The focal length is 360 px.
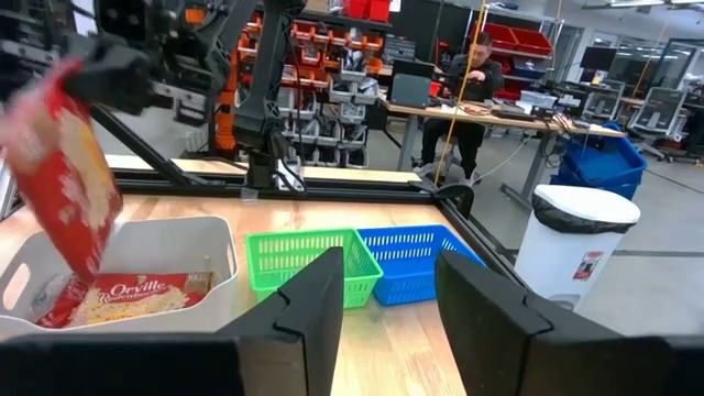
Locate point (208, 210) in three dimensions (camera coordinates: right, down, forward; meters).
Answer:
(-0.252, 0.018, 0.613)

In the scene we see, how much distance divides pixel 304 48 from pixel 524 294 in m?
2.366

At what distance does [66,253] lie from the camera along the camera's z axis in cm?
28.0

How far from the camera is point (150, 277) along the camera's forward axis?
40.2cm

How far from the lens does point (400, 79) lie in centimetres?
225.9

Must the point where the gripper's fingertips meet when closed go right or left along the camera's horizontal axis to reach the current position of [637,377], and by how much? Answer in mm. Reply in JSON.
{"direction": "right", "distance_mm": 21}

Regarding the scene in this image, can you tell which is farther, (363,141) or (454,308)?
(363,141)

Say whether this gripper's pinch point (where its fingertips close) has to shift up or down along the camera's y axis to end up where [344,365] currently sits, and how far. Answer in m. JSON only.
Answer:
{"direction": "down", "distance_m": 0.154}

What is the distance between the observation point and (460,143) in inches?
112.75

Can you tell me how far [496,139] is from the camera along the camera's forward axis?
15.560ft

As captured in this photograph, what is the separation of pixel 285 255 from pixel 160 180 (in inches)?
13.03

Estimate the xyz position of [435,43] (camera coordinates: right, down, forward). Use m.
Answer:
(0.960, -1.855, 4.167)

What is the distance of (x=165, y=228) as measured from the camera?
16.47 inches

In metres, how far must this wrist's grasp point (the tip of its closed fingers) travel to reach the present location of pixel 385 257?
0.436

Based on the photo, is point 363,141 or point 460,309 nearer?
point 460,309

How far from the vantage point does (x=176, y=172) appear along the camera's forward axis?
63.6 centimetres

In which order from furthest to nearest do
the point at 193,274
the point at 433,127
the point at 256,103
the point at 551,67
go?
the point at 551,67, the point at 433,127, the point at 256,103, the point at 193,274

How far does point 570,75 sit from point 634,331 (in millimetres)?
4225

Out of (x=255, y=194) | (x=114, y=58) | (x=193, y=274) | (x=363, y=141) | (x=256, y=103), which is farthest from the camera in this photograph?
(x=363, y=141)

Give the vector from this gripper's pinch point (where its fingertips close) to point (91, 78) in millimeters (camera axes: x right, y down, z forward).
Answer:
(-225, -118, 177)

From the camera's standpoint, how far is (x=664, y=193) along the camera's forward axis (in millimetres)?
3867

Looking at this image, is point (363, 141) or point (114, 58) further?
point (363, 141)

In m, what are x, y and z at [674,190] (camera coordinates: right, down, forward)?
(3.665, -0.108, 3.995)

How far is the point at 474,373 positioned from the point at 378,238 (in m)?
0.449

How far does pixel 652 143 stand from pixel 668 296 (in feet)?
13.710

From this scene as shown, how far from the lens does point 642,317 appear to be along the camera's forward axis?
189.0cm
